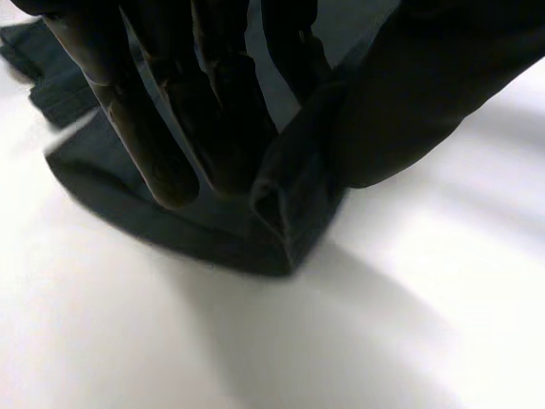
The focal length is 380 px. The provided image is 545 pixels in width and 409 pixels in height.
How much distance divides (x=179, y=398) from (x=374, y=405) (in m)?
0.09

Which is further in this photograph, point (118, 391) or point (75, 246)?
point (75, 246)

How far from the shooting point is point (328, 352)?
0.19 m

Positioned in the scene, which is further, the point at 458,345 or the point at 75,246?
the point at 75,246

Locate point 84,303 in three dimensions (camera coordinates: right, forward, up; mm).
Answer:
(-108, 215, -57)

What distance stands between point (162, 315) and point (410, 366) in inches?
5.16

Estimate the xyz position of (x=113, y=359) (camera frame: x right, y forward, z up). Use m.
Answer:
(-0.083, 0.195, -0.081)

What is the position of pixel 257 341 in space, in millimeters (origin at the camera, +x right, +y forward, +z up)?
(-8, 194, -71)

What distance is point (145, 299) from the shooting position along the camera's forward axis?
212 mm

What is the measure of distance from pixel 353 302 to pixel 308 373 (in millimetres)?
43

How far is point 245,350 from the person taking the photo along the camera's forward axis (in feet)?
0.63

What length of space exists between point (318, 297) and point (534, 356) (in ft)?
0.35

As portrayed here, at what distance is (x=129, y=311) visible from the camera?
209 mm

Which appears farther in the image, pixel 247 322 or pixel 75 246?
pixel 75 246

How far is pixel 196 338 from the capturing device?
197mm

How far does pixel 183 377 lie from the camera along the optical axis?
0.615 feet

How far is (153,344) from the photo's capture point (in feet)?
0.65

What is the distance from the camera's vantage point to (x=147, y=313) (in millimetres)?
208

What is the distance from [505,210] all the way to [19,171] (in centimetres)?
34.1

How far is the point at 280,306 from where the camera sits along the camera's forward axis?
20.3cm

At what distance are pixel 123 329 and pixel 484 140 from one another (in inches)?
9.99
